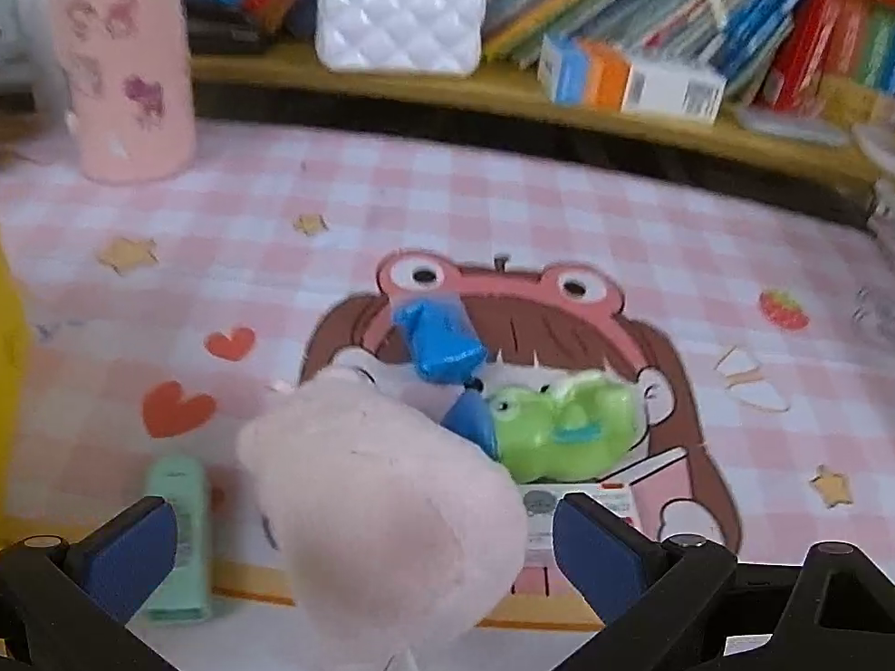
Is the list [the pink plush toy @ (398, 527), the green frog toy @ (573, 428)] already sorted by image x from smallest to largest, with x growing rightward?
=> yes
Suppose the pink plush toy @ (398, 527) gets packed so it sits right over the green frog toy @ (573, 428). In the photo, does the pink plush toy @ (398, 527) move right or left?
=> right
